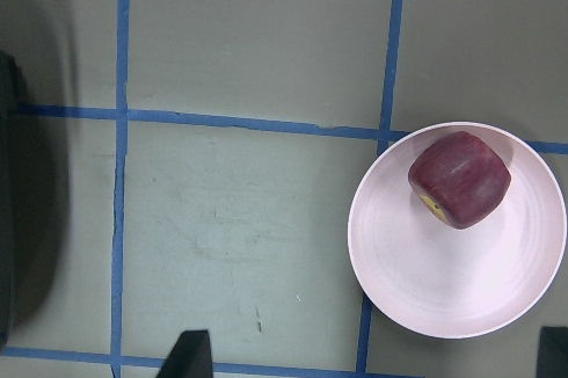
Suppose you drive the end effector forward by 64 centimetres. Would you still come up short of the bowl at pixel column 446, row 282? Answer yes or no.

No.

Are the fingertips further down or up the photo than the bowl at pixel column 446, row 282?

Down.

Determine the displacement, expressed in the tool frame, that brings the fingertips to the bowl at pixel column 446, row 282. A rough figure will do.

9 centimetres right; 10 centimetres down; 35 centimetres forward.

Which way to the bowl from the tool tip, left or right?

Right.

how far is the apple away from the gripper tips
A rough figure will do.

29 centimetres.

